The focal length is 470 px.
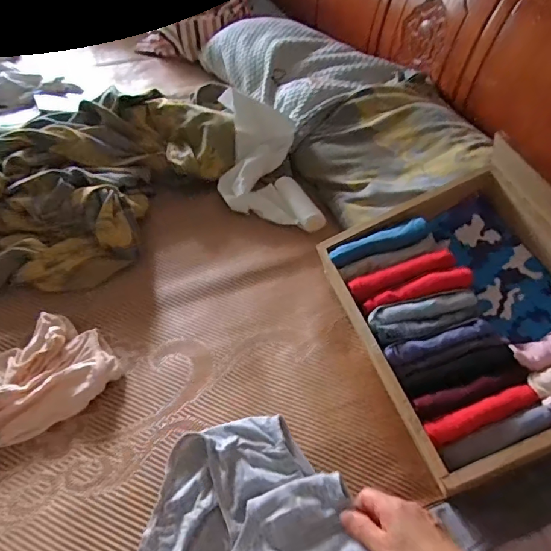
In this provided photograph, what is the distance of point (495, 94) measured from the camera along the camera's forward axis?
103.3cm

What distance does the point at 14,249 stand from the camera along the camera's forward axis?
0.74 metres

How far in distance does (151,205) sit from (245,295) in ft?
0.94

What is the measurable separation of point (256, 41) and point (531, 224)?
0.87 meters

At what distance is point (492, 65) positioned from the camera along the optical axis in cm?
101.1

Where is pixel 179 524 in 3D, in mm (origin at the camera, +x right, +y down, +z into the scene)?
(-103, 267, 498)

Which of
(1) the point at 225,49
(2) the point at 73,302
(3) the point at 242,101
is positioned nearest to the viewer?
(2) the point at 73,302

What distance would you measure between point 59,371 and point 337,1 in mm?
1323

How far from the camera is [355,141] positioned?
94.5 centimetres

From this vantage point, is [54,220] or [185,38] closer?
[54,220]

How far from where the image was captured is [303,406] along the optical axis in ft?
2.03

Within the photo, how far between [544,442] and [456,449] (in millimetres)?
90

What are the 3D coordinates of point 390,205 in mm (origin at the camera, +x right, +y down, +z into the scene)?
(197, -119, 799)

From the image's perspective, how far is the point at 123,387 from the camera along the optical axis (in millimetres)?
625

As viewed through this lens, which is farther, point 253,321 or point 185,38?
point 185,38

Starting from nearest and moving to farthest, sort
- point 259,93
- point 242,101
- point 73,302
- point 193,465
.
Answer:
point 193,465 < point 73,302 < point 242,101 < point 259,93

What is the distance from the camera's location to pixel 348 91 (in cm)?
102.2

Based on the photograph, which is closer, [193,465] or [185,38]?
[193,465]

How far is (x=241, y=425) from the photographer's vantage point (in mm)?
567

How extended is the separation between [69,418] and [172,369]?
141 mm

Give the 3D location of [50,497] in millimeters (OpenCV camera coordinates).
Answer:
(-255, 251, 522)

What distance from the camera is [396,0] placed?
1.22 metres

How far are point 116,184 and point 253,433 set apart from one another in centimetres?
51.4
